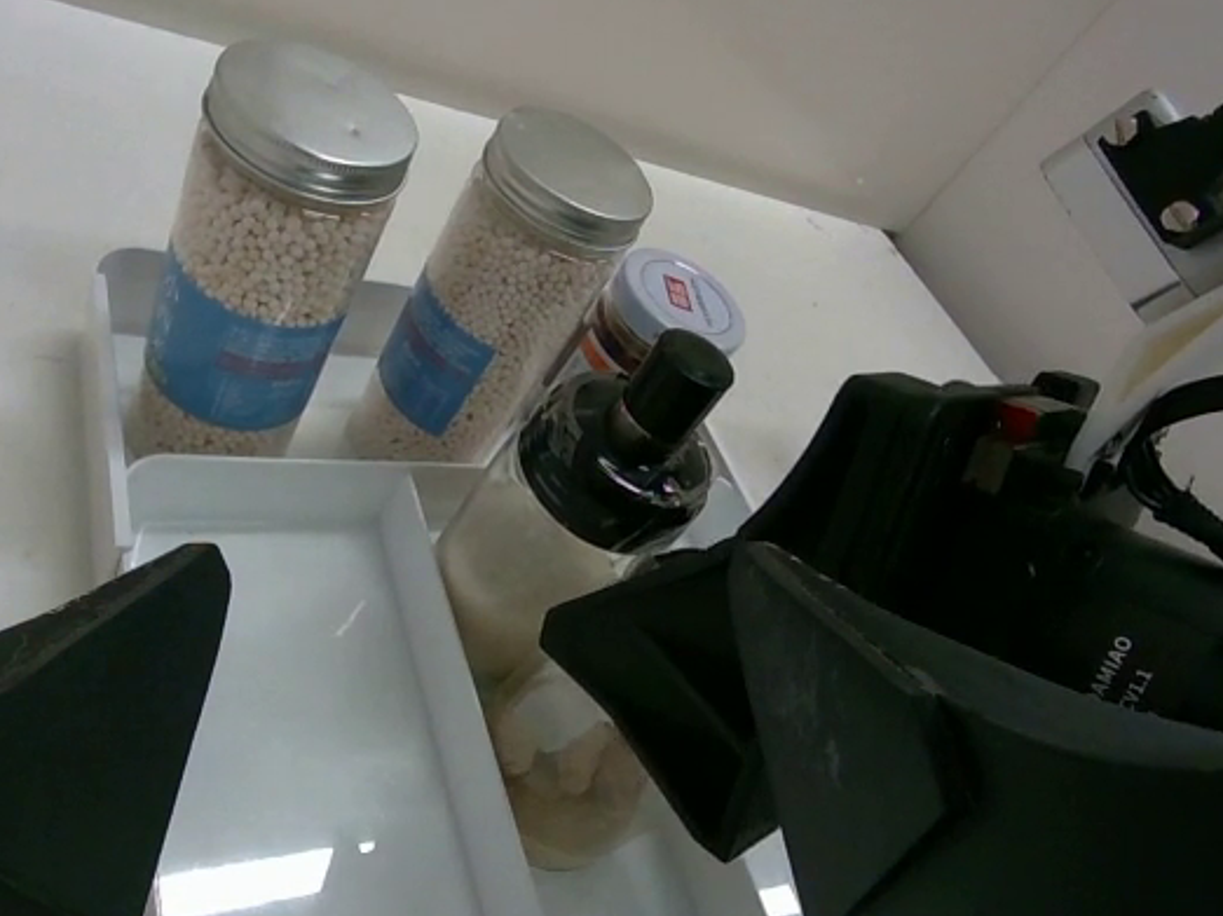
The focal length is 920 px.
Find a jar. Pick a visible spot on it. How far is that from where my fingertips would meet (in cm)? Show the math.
Where the fingertips would meet: at (474, 564), depth ≈ 14.9 cm
Jar: at (303, 144), depth ≈ 23.6 cm
Forward = object depth - fingertip depth = 23.6 - 14.9 = 8.7 cm
Right of the fingertips ≈ -4.7 cm
Down from the fingertips ≈ -9.9 cm
Distance = √(forward² + right² + down²) = √(8.7² + (-4.7)² + (-9.9)²) = 14.0 cm
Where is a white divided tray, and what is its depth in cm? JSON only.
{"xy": [340, 771], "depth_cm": 29.1}
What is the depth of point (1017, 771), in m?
0.065
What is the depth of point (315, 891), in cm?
26.6
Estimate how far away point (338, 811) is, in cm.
28.3
